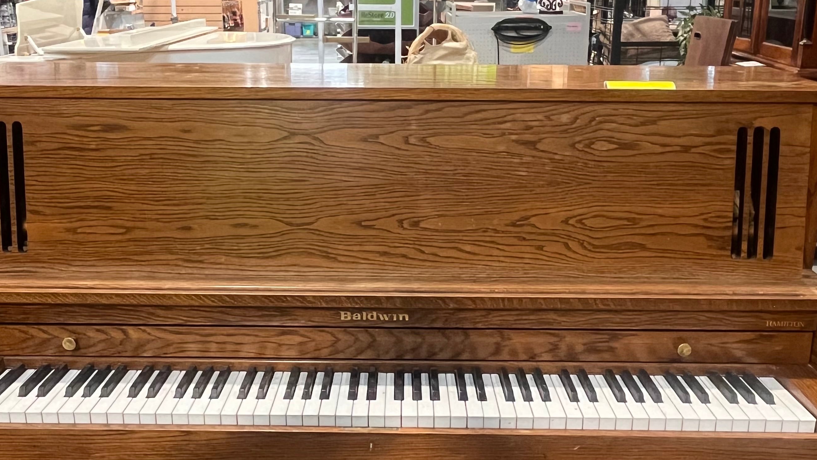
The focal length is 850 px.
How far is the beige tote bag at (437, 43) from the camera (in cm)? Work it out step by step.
Edges: (406, 57), (477, 57)
Physical size ≈ 29.6 cm
Apparent size = 477 - 406 = 71 px
Distance from the camera = focal length · physical size / apparent size = 850 · 29.6 / 71 = 354.4 cm
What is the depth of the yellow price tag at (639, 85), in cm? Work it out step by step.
Edges: (603, 84), (675, 85)
Physical size ≈ 13.2 cm
Apparent size = √((675 - 603)² + (85 - 84)²) = 72 px
Distance from the camera = focal length · physical size / apparent size = 850 · 13.2 / 72 = 155.8 cm
